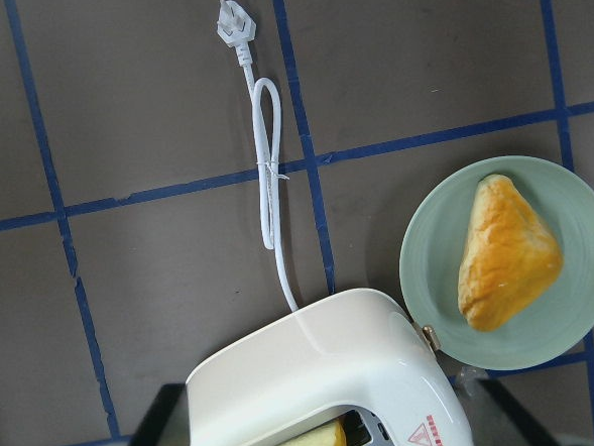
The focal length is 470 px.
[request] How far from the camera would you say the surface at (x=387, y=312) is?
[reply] 39.2 centimetres.
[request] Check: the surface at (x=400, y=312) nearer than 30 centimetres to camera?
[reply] No.
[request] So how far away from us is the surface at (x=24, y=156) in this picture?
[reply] 44.5 centimetres.
